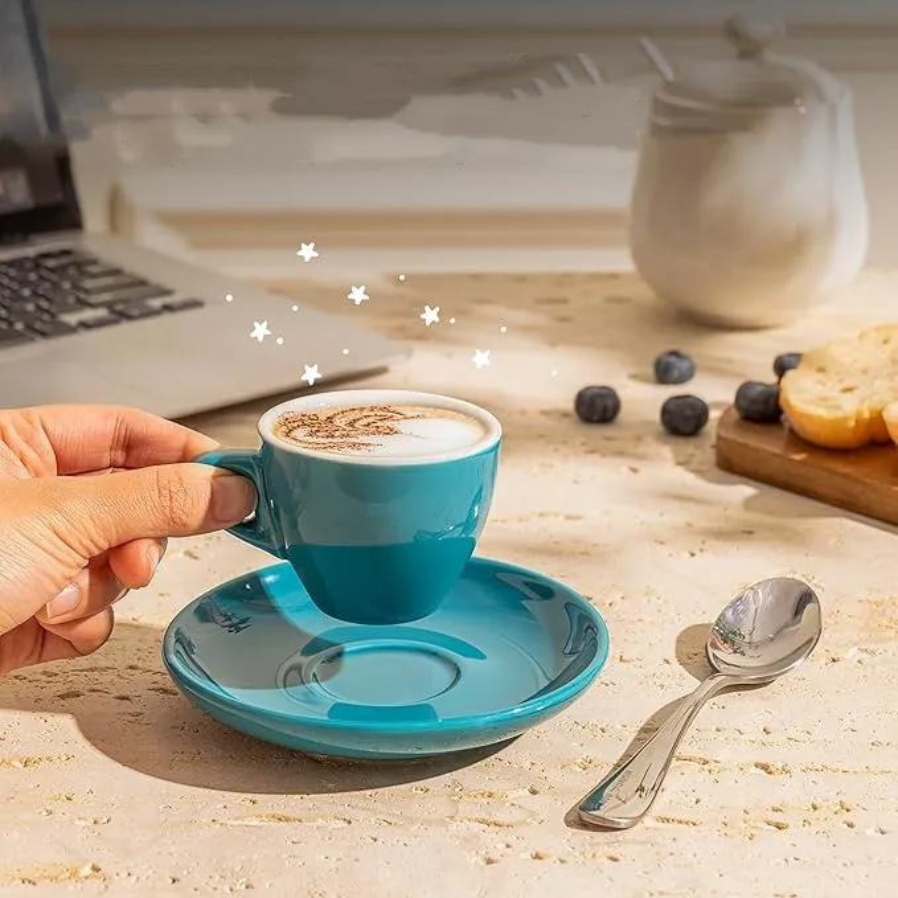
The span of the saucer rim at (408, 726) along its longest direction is 4 inches.
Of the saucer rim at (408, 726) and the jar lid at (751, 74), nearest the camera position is the saucer rim.
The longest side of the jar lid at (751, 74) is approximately 3 inches.
